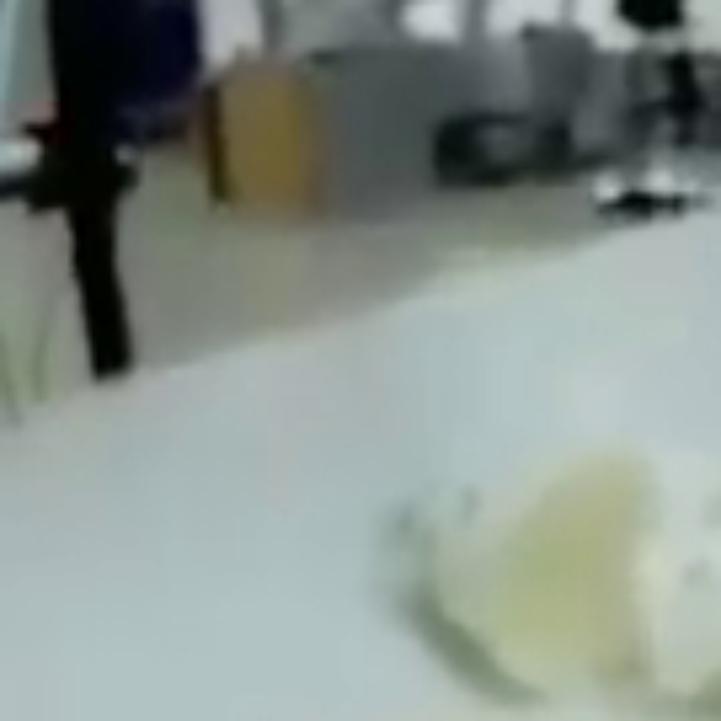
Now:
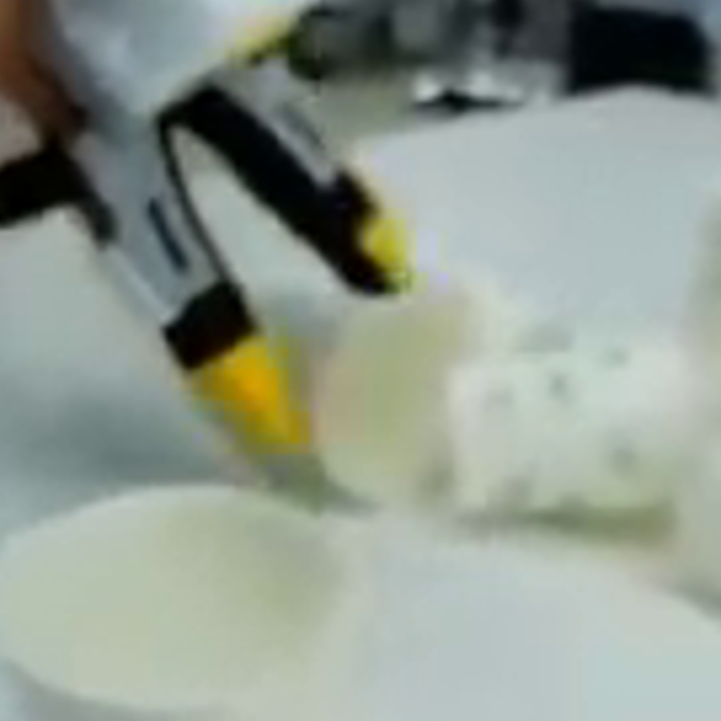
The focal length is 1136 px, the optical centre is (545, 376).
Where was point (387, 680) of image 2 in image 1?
out of view
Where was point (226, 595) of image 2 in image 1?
out of view
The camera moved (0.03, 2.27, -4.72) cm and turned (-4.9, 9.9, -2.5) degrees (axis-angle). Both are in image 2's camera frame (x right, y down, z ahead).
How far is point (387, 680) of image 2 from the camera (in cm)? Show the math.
In image 1: out of view, so can't triangulate
Estimated depth ≈ 30.9 cm
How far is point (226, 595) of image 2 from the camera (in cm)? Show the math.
In image 1: out of view, so can't triangulate
Estimated depth ≈ 23.1 cm
